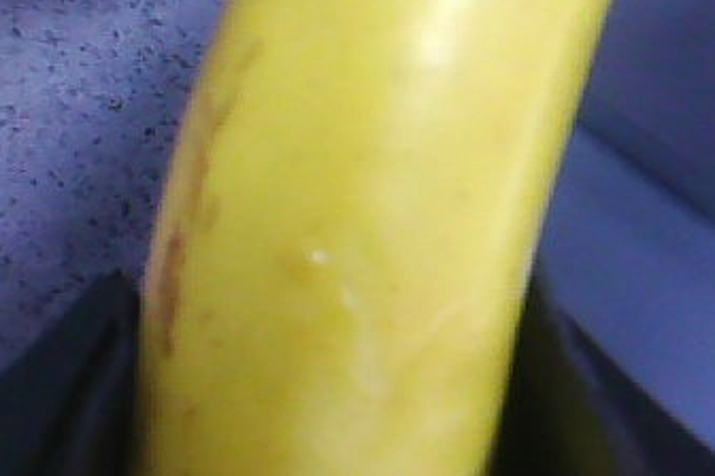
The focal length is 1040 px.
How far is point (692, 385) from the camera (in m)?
1.32
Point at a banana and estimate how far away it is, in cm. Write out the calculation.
Pixel: (381, 113)
Edge pixels: (183, 119), (543, 211)
Apparent size = √((543 - 183)² + (211 - 119)²) = 372 px
Actual size ≈ 3.7 cm
Distance from the camera = focal length × actual size / apparent size = 1040 × 3.7 / 372 = 10.3 cm
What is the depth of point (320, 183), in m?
0.10
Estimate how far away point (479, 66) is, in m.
0.10
